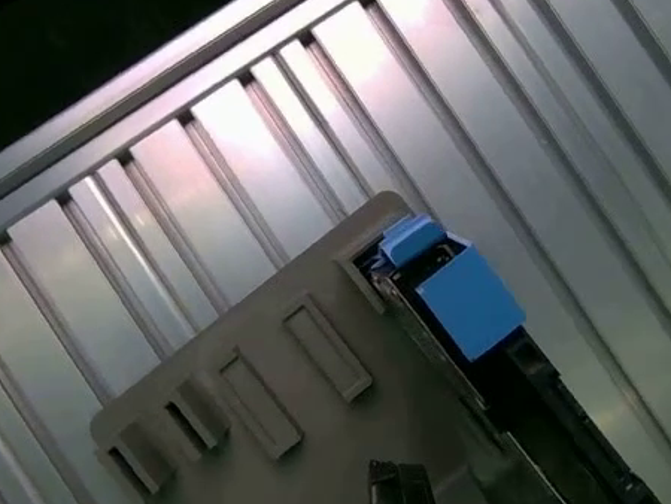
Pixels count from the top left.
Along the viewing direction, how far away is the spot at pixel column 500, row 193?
Approximately 0.32 meters.

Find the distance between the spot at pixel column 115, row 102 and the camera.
Approximately 0.32 meters.

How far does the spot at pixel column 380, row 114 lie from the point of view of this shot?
Approximately 0.32 meters.

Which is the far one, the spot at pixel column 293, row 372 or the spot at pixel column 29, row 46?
The spot at pixel column 29, row 46.

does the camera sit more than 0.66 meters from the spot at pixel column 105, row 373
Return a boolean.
False

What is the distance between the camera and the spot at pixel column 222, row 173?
Approximately 0.32 meters.

